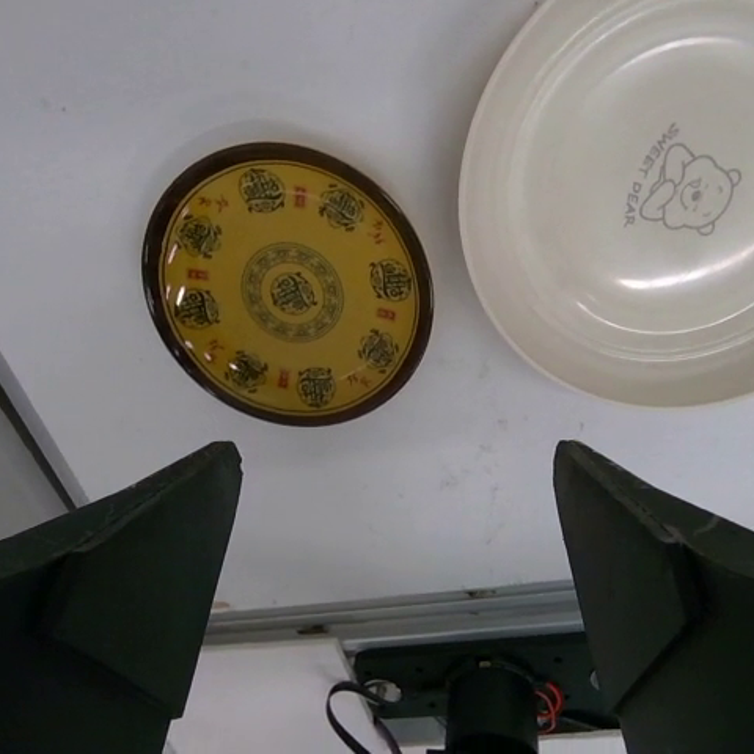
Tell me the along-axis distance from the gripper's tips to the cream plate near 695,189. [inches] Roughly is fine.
Approx. 6 in.

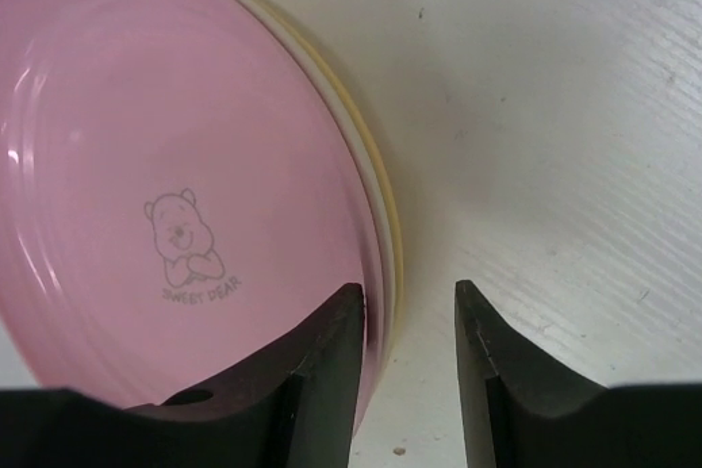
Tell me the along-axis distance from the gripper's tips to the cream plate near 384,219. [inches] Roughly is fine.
Approx. 2 in.

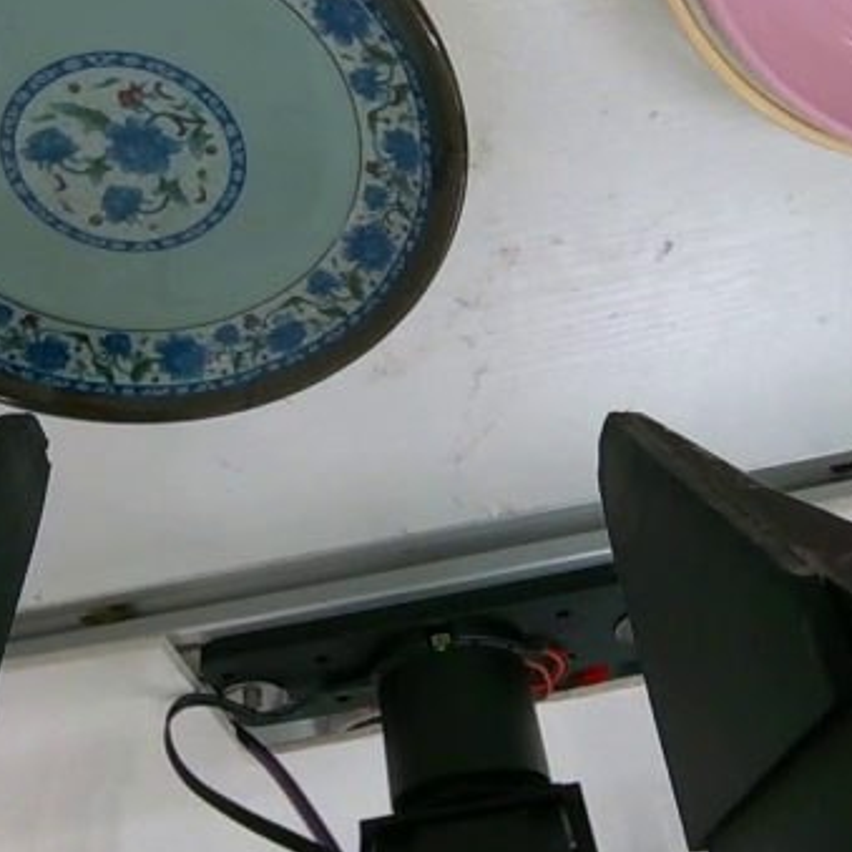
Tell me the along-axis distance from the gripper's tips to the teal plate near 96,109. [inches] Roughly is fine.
Approx. 3 in.

